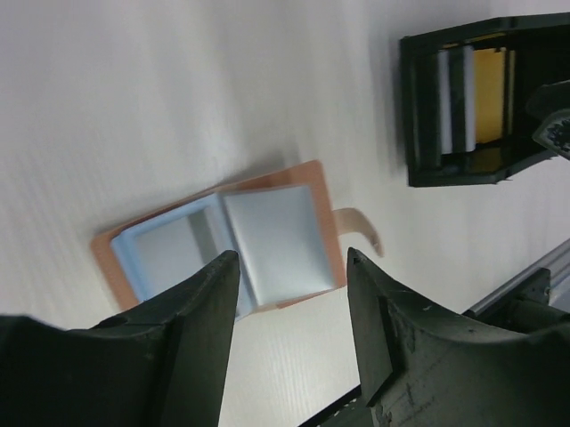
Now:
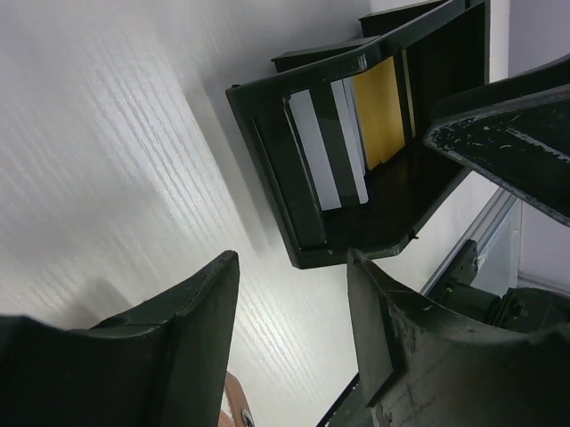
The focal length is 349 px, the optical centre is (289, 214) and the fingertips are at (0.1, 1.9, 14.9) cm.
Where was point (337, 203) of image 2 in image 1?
[449, 148]
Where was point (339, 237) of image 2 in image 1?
[448, 168]
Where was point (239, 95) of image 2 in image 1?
[408, 41]
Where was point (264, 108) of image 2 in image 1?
[422, 54]
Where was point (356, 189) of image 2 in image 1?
[465, 140]
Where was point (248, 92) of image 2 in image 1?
[415, 39]
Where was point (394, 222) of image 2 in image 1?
[490, 166]
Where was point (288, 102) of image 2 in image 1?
[437, 53]
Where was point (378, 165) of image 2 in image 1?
[479, 142]
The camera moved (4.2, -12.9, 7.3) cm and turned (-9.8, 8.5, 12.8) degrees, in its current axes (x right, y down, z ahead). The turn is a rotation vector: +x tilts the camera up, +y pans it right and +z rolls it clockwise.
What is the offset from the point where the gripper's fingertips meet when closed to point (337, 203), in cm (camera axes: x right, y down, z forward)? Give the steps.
In image 1: (449, 148)
Lens distortion: small
With the camera's turn undone = (449, 148) rotated by (9.8, -8.5, -12.8) degrees = (372, 60)
Shift in y = 60 - 203 = -143 px
Pixels from centre = 60 - 214 = -154 px
Depth = (focal length * move down - pixels from centre * move ahead) / shift = (349 * (-12.9) - (-154) * 7.3) / (-143) = (-4502.1 - (-1124.2)) / (-143) = -3377.9 / (-143) = 23.6 cm
Right of the camera = (x - centre x) * depth / focal length = (337 - 289) * 23.6 / 349 = 3.2 cm
Down from the camera = (y - centre y) * depth / focal length = (203 - 214) * 23.6 / 349 = -0.7 cm
From the fingertips = (right, down, depth) - fingertips = (3.2, -0.7, 23.6) - (0.1, 1.9, 14.9) = (3.1, -2.6, 8.7) cm
Between the fingers? no
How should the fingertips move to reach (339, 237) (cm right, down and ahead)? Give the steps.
In image 1: (448, 168)
Lens distortion: small
With the camera's turn undone = (448, 168) rotated by (9.8, -8.5, -12.8) degrees = (375, 81)
Shift in y = 81 - 237 = -156 px
Pixels from centre = 81 - 214 = -133 px
Depth = (focal length * move down - pixels from centre * move ahead) / shift = (349 * (-12.9) - (-133) * 7.3) / (-156) = (-4502.1 - (-970.9)) / (-156) = -3531.2 / (-156) = 22.6 cm
Right of the camera = (x - centre x) * depth / focal length = (339 - 289) * 22.6 / 349 = 3.2 cm
Down from the camera = (y - centre y) * depth / focal length = (237 - 214) * 22.6 / 349 = 1.5 cm
From the fingertips = (right, down, depth) - fingertips = (3.2, 1.5, 22.6) - (0.1, 1.9, 14.9) = (3.1, -0.4, 7.7) cm
Between the fingers? no
